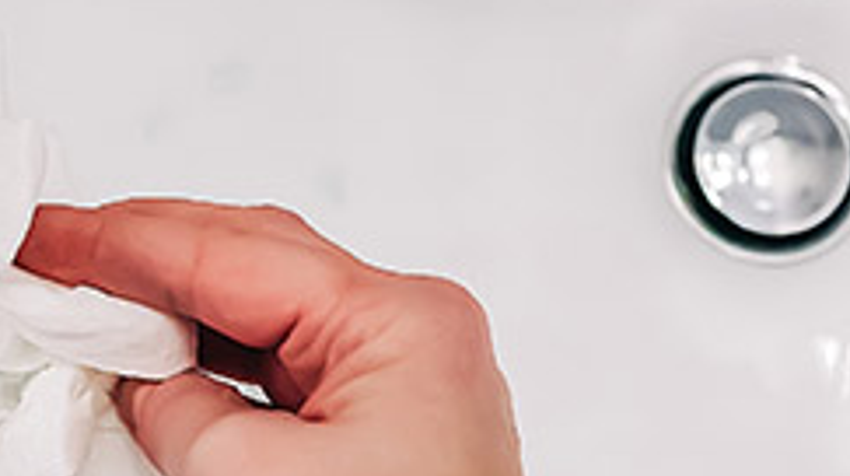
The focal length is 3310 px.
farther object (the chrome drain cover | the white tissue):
the chrome drain cover
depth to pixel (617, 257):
35 in
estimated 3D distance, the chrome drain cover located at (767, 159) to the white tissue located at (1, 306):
11 in
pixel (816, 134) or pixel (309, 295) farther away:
pixel (816, 134)
